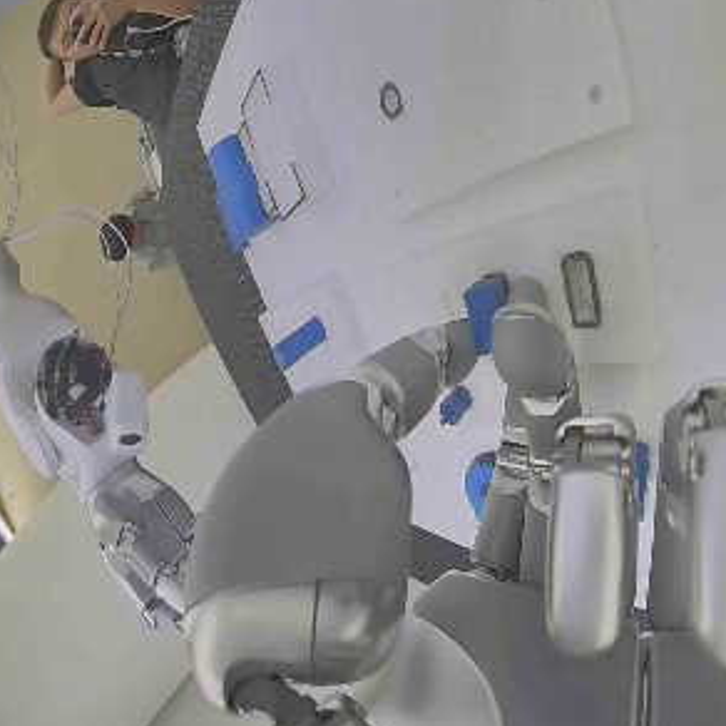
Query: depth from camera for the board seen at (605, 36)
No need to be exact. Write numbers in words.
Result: six centimetres
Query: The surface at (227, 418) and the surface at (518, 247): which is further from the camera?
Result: the surface at (227, 418)
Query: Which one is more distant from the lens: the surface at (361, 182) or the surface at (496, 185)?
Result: the surface at (361, 182)
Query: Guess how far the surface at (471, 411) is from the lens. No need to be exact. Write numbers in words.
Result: nineteen centimetres
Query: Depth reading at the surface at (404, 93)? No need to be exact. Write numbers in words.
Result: twelve centimetres
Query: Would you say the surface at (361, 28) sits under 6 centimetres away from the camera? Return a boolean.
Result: false
